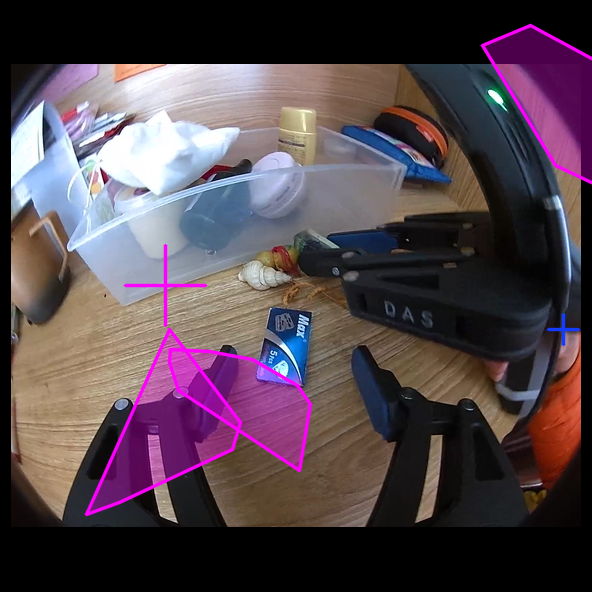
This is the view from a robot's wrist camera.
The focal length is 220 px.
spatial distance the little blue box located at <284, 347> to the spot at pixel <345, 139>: 0.211 m
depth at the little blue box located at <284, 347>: 0.124 m
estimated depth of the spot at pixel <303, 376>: 0.114 m
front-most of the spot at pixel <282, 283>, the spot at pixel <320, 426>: the spot at pixel <320, 426>
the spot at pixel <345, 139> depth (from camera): 0.184 m
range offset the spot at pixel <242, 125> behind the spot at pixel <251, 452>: 0.184 m
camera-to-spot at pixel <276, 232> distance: 0.154 m
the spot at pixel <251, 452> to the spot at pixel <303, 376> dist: 0.052 m
